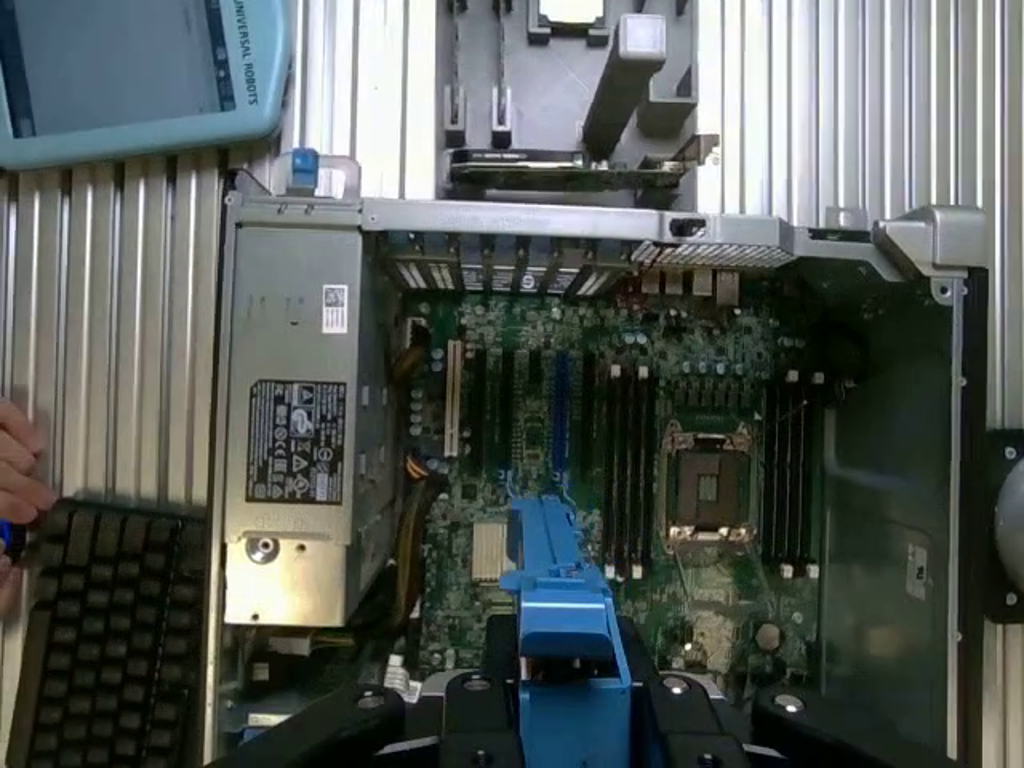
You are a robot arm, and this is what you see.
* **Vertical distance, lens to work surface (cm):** 48.6
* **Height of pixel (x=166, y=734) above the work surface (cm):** 2.5
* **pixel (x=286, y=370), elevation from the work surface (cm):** 15.8
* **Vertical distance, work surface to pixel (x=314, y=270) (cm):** 15.9
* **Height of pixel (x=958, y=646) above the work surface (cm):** 13.2
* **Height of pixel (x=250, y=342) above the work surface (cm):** 16.0
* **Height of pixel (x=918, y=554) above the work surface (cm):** 10.1
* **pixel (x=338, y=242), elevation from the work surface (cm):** 15.9
